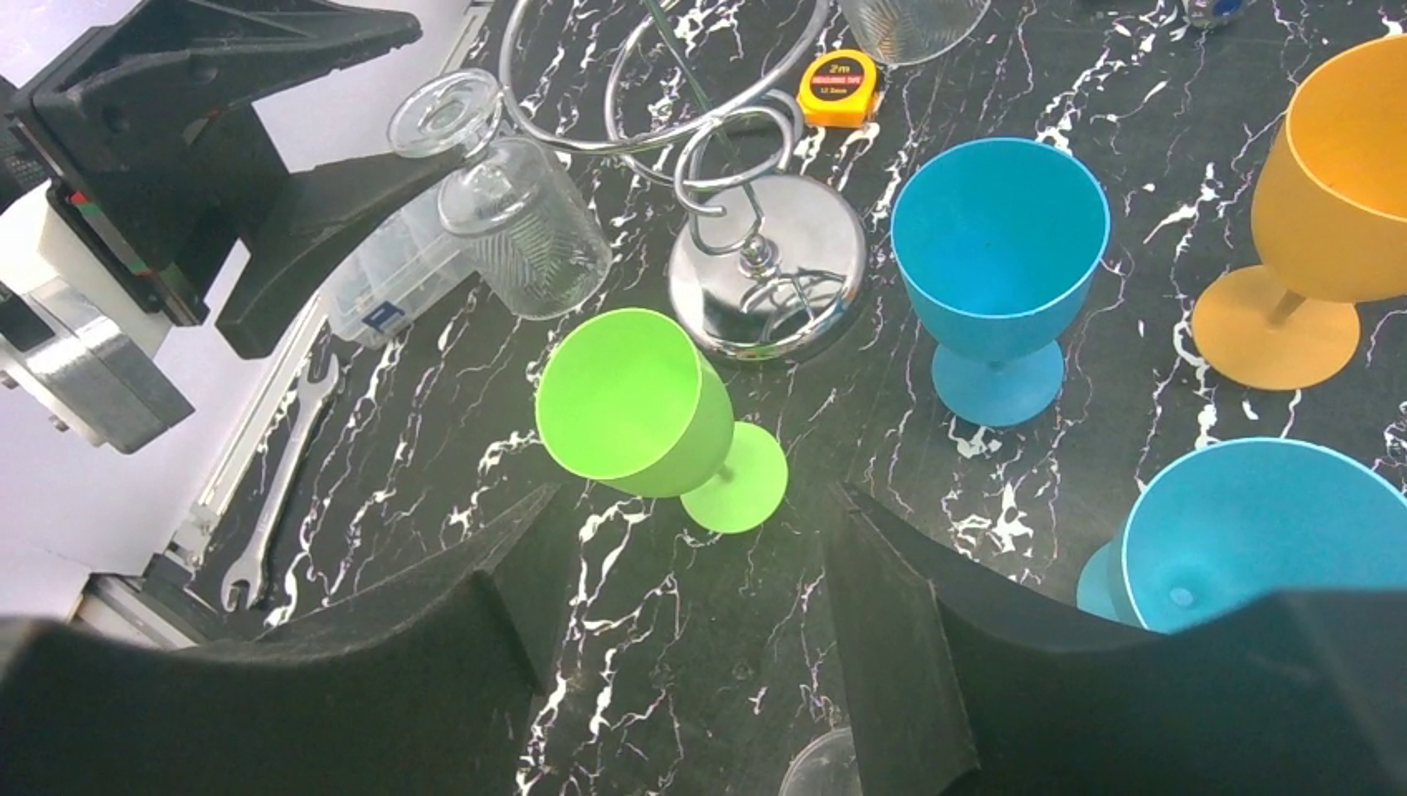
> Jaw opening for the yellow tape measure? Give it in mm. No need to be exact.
56
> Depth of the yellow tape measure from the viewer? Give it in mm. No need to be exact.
523
